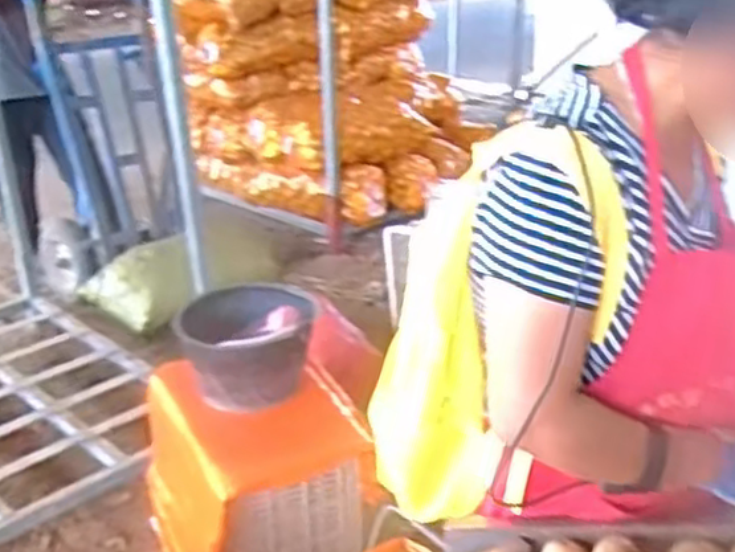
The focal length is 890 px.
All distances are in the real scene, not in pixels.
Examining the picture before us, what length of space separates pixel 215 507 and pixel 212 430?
7.44 inches

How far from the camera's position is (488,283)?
3.087 feet

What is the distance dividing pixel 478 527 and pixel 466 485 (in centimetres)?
5.6

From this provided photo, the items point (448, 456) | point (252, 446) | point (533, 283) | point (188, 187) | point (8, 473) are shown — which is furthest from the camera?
point (8, 473)

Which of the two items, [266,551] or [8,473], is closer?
[266,551]

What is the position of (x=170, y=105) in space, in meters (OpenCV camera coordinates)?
(-0.519, -0.451, 2.350)

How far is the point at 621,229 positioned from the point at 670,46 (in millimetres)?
235

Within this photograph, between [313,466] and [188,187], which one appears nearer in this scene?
[313,466]

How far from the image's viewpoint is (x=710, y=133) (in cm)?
105.0

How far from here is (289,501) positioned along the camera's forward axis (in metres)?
1.884

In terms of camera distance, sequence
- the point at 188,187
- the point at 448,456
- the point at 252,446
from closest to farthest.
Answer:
the point at 448,456, the point at 252,446, the point at 188,187

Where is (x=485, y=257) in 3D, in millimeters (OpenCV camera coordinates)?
(125, -20, 938)

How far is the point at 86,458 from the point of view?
2.543 m

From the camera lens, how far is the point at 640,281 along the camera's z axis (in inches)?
36.78

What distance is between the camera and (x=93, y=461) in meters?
2.550

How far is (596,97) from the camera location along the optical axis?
0.945 m

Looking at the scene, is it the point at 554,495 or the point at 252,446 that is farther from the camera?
the point at 252,446

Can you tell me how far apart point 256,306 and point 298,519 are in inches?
18.61

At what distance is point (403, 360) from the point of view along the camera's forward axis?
1.094 metres

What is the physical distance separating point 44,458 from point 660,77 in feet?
7.022

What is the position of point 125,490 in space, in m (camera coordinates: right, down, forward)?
(-0.655, 0.580, 2.464)

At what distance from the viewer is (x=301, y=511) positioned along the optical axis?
188.3 centimetres

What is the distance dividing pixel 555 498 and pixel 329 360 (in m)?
1.937
